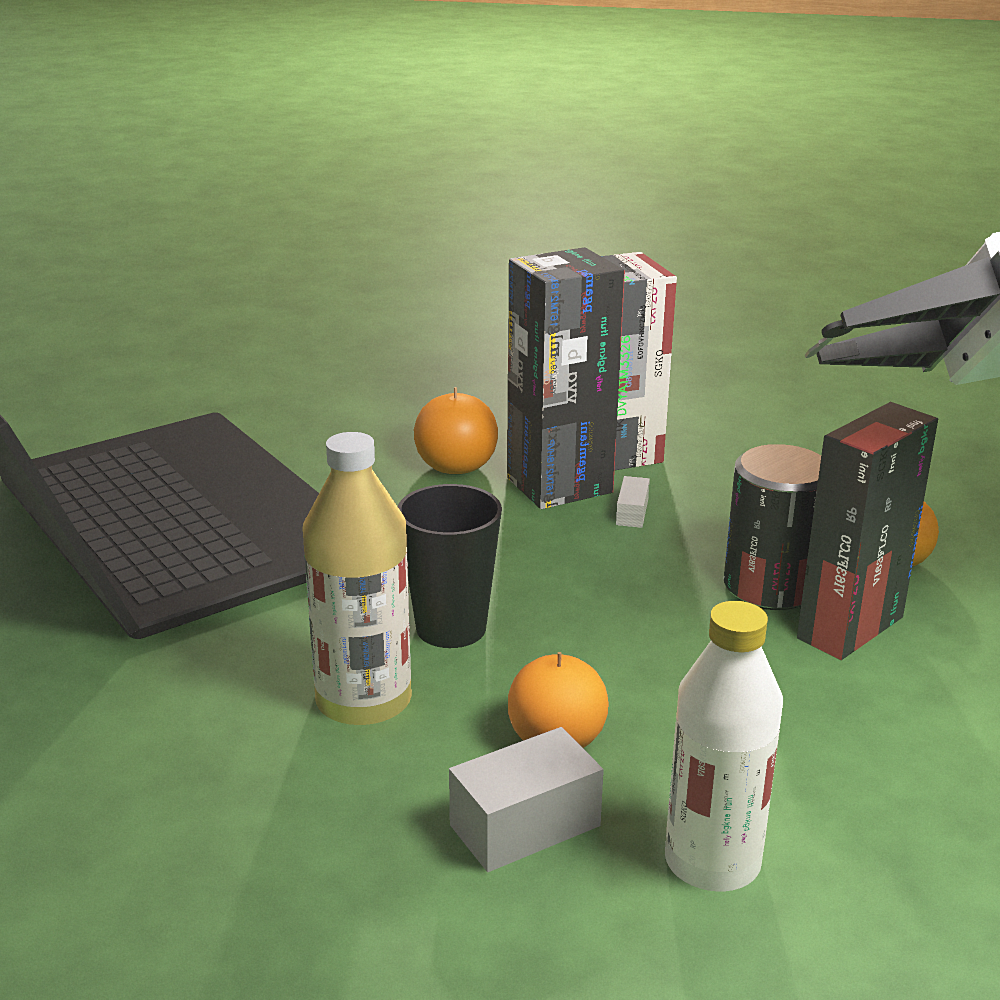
Along the viewing direction, how far away is pixel <626, 521> (centimeters)?
114.1
Roughly how far is the bottle at <357, 590> from the block at <632, 501> in the actual scene (centimeters)?
35.6
Give me the range from the camera to the can at <771, 525>. [centimeters]
99.1
is the bottle at <357, 590> behind the block at <632, 501> depth-wise
nope
How far does the camera sit from pixel <495, 209> (centimeters)?
197.8
What's the camera depth reading for the cup at <451, 561> (centimeters)?
93.6
Compared to pixel <821, 595>, how much farther from the lens is pixel <609, 475> (centimeters)?
22.2
